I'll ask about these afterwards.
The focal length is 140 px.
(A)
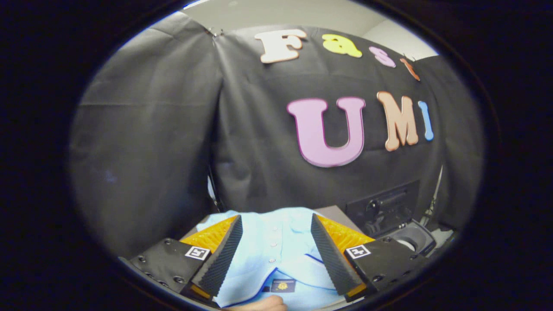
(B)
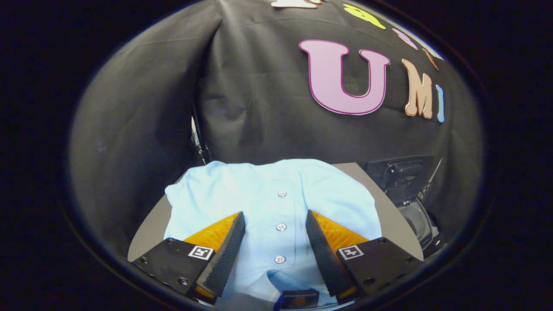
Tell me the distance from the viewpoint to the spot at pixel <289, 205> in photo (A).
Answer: 58.5 cm from the camera.
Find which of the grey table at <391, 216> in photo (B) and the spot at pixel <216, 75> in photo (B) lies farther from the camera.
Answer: The spot at pixel <216, 75> in photo (B) is deeper.
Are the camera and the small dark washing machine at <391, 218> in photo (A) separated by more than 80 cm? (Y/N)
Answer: N.
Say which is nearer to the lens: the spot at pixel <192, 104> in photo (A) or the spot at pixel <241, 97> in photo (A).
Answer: The spot at pixel <192, 104> in photo (A) is the nearer one.
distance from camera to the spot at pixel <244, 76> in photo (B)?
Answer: I'd say 35.1 cm.
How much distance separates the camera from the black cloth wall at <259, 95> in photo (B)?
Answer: It's roughly 39.0 cm from the lens.
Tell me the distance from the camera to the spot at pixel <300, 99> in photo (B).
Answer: The depth is 39.9 cm.
